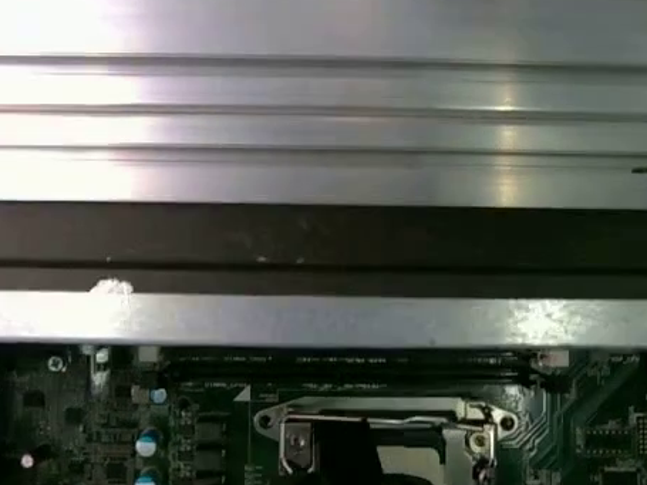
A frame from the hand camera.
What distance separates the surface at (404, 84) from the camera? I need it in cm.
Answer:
Estimated at 25.1 centimetres.
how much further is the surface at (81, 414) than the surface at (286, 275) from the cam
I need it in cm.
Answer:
Around 14.6 centimetres, I think.
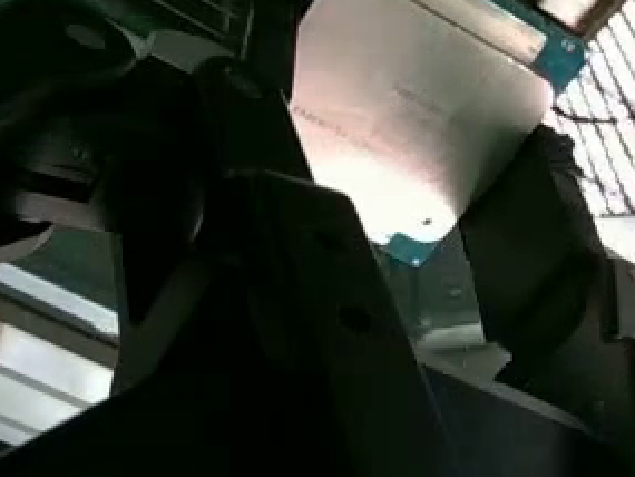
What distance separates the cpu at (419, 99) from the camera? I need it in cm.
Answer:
Estimated at 14.1 centimetres.
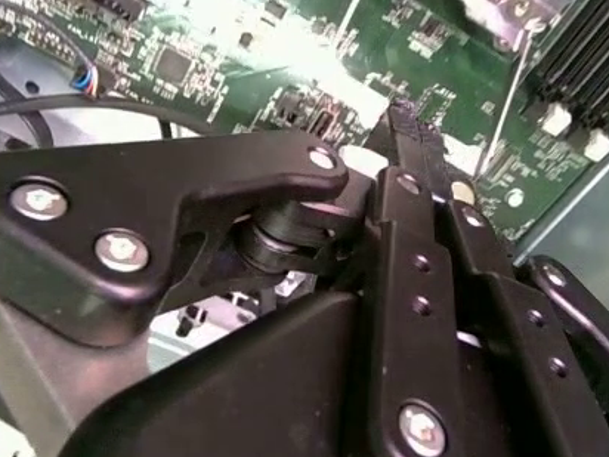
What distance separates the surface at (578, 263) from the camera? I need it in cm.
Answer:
Estimated at 21.6 centimetres.
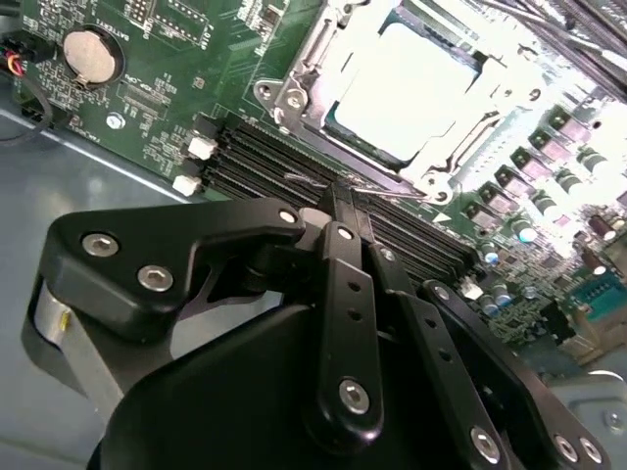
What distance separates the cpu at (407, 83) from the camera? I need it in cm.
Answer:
Estimated at 14.9 centimetres.
